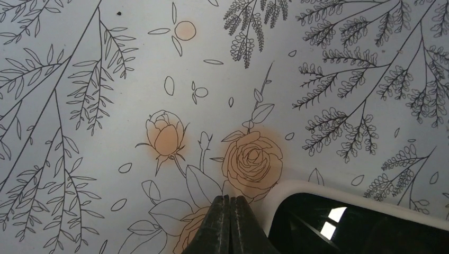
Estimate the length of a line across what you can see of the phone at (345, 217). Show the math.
Real size ≈ 7.8 cm
Edges: (261, 217), (431, 217)
Size in pixels = 431 - 261 = 170 px
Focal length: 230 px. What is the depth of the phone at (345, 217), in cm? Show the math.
Distance from the camera = focal length * real size / size in pixels = 230 * 7.8 / 170 = 10.6 cm
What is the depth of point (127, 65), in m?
0.098
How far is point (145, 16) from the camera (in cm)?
10.0
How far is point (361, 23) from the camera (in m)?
0.107
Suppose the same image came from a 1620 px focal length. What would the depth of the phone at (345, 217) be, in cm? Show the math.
Distance from the camera = focal length * real size / size in pixels = 1620 * 7.8 / 170 = 74.3 cm
